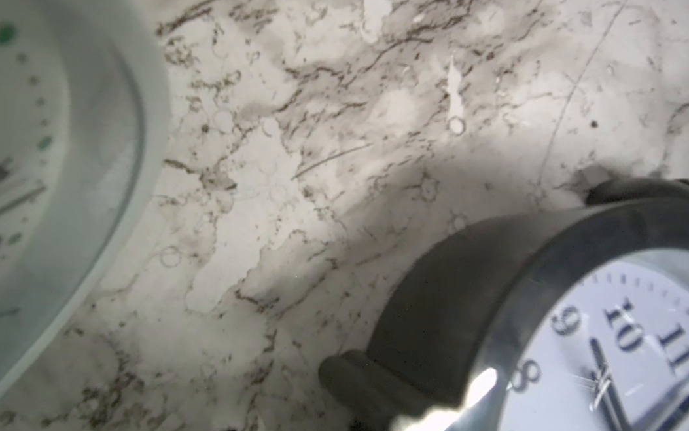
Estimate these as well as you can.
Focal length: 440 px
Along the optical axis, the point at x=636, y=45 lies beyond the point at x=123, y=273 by 6 cm.
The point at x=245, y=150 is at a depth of 10 cm.
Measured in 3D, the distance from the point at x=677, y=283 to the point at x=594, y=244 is 3 cm.
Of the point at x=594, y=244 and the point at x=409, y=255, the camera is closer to the point at x=594, y=244.
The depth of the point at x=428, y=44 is 12 cm.
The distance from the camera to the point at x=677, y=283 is 11 cm.
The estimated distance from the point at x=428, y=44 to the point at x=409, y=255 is 5 cm.
